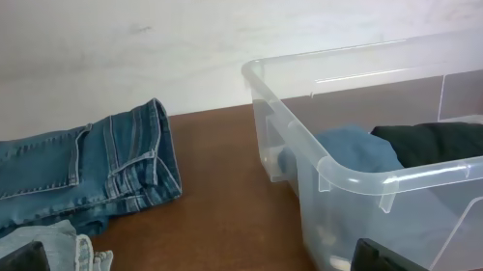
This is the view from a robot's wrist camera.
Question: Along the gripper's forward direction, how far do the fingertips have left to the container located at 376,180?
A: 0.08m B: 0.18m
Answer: A

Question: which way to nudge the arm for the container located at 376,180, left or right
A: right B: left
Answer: A

